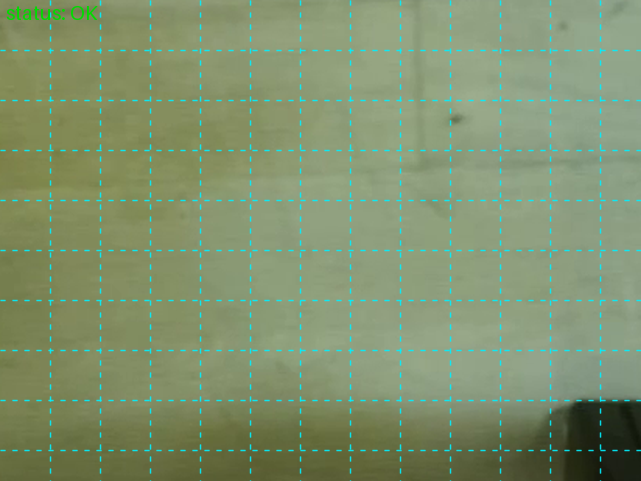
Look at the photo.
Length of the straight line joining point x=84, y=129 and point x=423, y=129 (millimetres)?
47

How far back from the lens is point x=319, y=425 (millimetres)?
173

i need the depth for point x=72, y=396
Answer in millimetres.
174

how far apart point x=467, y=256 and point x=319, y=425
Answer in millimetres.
35

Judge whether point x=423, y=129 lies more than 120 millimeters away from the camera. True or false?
true

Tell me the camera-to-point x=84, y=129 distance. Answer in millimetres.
163

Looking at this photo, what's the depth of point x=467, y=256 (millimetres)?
164

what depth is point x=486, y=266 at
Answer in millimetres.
164

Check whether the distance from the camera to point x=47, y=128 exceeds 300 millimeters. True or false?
false

